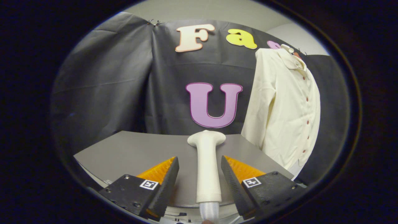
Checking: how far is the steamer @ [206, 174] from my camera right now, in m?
Around 0.128 m
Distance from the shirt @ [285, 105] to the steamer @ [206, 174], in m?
Around 0.287 m
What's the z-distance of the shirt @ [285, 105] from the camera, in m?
Around 0.220 m
